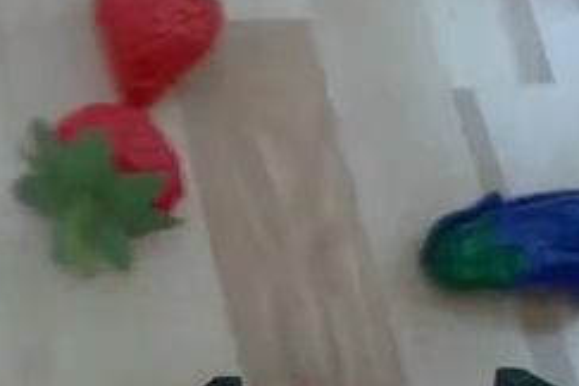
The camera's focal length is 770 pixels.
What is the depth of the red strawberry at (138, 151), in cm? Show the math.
Physical size ≈ 2.8 cm
Edge pixels: (80, 109), (182, 183)
Size in pixels = sqrt((182 - 80)^2 + (183 - 109)^2) = 126 px
Distance from the camera = focal length * physical size / size in pixels = 770 * 2.8 / 126 = 17.1 cm
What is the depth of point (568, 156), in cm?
25.8
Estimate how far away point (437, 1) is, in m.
0.254
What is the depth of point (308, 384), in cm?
20.3
